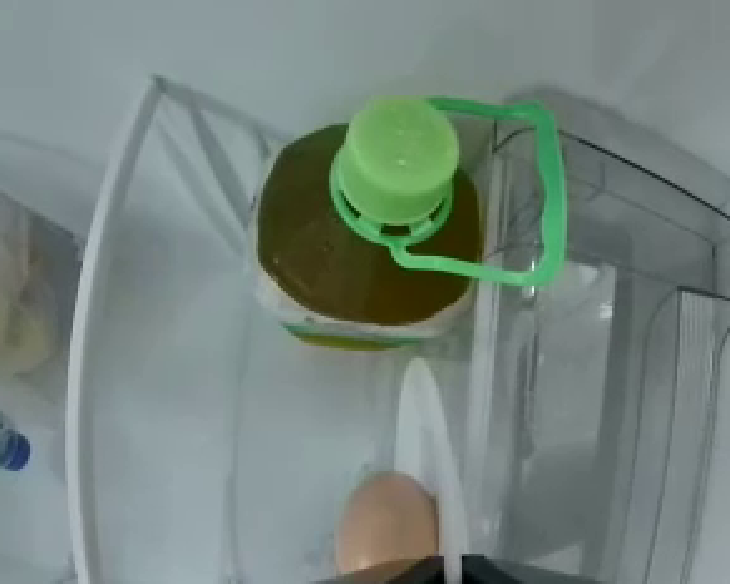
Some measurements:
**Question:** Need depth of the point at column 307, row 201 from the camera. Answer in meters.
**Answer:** 0.14

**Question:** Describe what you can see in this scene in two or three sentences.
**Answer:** A jug of brownish-yellow liquid with a green cap and a green loop handle stands on a pale, smooth surface. A light brown egg is near the bottom of the view, beside a white pointed piece, and clear plastic compartments are on the right. Part of a blue-capped item shows at the left edge.

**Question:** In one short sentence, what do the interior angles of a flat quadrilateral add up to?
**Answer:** They add up to 360 degrees.

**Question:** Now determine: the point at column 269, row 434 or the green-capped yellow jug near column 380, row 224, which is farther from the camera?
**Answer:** point at column 269, row 434

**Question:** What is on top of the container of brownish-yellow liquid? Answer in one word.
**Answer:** Cap

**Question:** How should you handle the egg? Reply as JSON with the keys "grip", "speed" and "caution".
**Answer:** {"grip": "gentle, around the sides", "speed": "slow", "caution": "the shell can crack if squeezed or dropped"}

